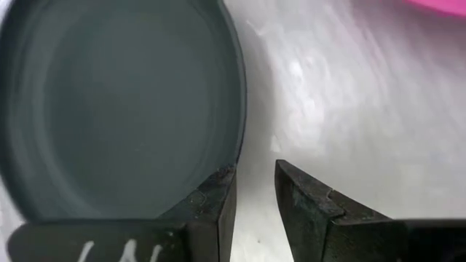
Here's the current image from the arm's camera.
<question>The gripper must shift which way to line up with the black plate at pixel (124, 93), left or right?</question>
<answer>I'm going with left.</answer>
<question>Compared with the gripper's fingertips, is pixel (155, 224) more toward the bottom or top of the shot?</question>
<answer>Pixel (155, 224) is nearer the bottom of the shot than the gripper's fingertips.</answer>
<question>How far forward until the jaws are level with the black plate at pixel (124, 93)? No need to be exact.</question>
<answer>Roughly 6 cm ahead of the tips.</answer>
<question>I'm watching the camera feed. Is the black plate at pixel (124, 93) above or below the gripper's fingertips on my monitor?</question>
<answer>In the photo, the black plate at pixel (124, 93) is above the gripper's fingertips.</answer>
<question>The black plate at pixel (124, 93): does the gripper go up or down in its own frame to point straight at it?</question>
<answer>You'd move up.</answer>
